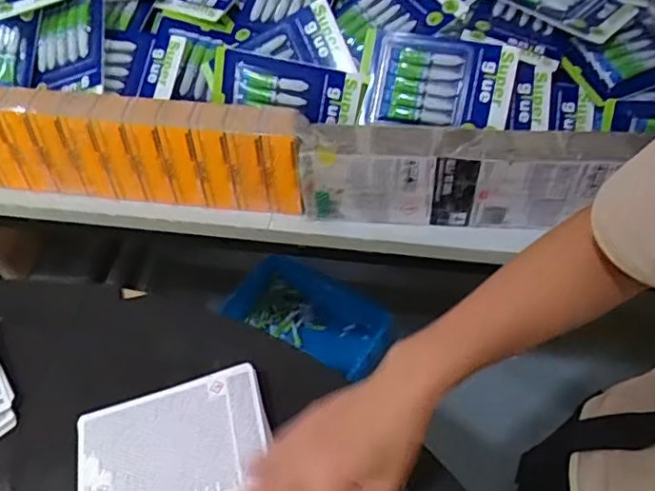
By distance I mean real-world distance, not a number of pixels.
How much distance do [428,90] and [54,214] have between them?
479mm

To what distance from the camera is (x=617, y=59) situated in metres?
0.700

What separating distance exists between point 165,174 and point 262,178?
11.9 cm

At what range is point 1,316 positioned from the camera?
0.648 meters

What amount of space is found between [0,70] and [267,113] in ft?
1.167

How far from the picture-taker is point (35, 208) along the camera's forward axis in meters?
0.760

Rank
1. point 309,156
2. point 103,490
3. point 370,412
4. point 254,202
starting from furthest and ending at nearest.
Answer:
1. point 254,202
2. point 309,156
3. point 103,490
4. point 370,412

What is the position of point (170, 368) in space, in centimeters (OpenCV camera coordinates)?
(-15.3, 12.0, 59.3)

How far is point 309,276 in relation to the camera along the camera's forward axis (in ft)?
5.045

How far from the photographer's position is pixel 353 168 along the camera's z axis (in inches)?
24.95

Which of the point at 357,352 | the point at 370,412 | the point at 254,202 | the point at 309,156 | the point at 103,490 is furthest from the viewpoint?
the point at 357,352

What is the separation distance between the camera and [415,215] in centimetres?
68.3

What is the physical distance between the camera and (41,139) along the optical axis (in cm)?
70.2

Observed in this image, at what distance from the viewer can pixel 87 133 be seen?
681 millimetres

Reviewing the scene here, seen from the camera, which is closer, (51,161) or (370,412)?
(370,412)

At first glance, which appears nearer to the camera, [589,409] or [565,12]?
[589,409]

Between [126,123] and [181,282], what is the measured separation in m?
1.009

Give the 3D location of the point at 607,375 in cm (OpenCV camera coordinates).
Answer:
(63.9, 29.6, 138.3)

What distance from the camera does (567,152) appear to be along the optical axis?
1.978 ft

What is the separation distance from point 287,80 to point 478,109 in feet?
0.693

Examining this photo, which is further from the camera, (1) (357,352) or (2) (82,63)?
(1) (357,352)

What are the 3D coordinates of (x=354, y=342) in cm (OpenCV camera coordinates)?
(6.6, 23.4, 146.7)

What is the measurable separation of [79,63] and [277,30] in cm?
23.8
